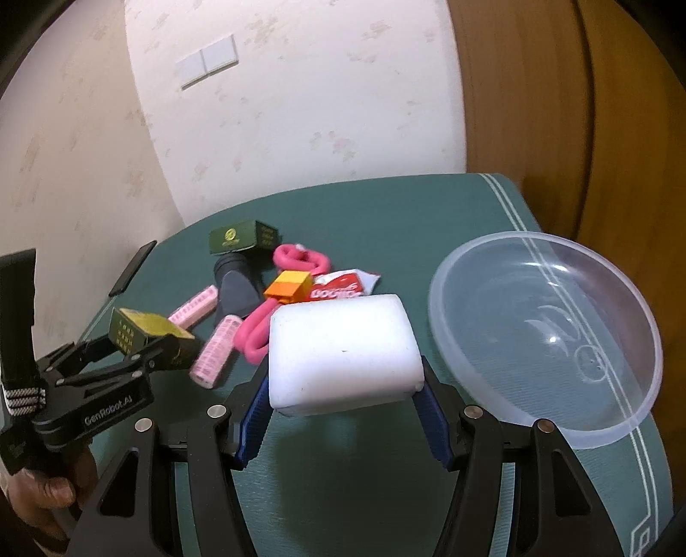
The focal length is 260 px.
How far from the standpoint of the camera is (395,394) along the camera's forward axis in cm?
9.2

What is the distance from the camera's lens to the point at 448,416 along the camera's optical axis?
2.85 inches

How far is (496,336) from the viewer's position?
18.7 cm

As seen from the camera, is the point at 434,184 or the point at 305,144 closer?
the point at 434,184

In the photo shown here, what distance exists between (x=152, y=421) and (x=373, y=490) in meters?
0.13

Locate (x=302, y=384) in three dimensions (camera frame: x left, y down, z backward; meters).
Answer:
(0.015, 0.034, -0.090)

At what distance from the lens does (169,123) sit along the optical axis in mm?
482

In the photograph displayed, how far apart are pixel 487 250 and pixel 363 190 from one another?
20.0 cm

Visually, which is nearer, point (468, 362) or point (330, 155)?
point (468, 362)

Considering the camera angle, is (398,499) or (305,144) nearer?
(398,499)

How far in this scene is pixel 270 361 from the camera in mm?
97

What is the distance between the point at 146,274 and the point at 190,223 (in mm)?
358

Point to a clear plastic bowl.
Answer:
(553, 329)

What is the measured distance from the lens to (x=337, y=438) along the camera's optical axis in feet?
0.52

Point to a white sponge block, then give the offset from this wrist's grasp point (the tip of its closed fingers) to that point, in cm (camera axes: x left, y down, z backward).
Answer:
(343,354), offset (0.2, -1.3, 3.2)

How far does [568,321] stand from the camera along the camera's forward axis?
0.17 metres

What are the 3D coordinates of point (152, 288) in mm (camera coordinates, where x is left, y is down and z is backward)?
(320, -4, -355)

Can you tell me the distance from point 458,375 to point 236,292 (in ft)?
0.72

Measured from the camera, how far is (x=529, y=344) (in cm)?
17.2
